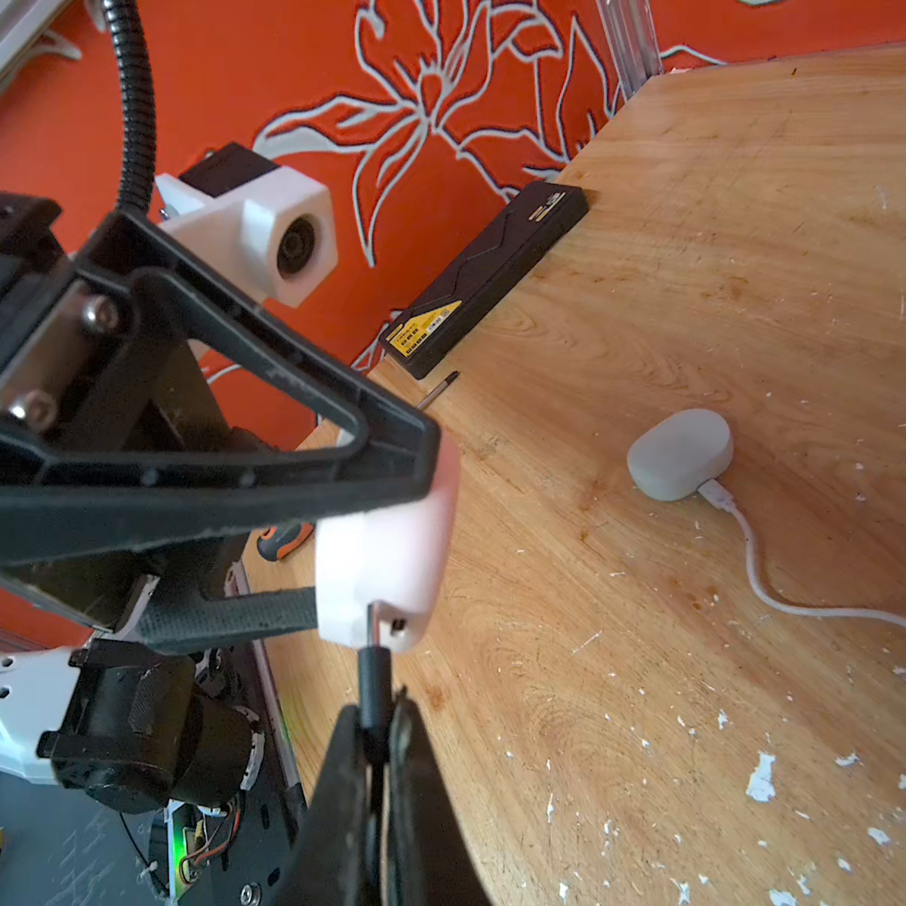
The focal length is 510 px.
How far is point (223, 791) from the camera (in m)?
0.362
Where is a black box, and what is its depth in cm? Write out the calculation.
Pixel: (540, 215)
Edge pixels: (396, 360), (568, 186)
Size in the image = √((568 − 396)² + (360 − 186)²) = 245 px
Actual size ≈ 25.2 cm
Depth = focal length × actual size / size in the image = 510 × 25.2 / 245 = 52.5 cm
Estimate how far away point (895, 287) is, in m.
0.313
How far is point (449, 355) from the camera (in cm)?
54.6
